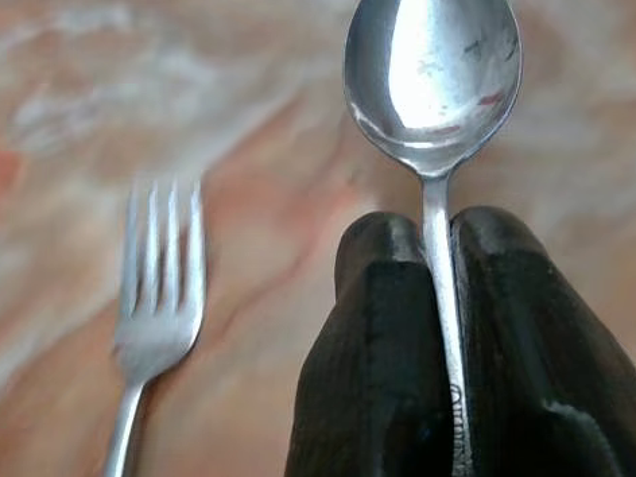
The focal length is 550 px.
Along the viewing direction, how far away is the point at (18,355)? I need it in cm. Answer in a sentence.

The camera depth at the point at (18,355) is 15.4 centimetres.

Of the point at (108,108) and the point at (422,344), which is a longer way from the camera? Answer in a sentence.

Given the point at (108,108) and the point at (422,344), the farther one from the lens is the point at (108,108).

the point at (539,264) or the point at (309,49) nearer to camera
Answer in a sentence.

In the depth comparison of the point at (539,264) and the point at (309,49), the closer one is the point at (539,264).

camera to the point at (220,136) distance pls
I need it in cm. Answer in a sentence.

Looking through the camera, the point at (220,136) is about 20.4 centimetres away.

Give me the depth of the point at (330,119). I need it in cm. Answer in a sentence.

The range from the camera to the point at (330,119) is 20.6 centimetres.

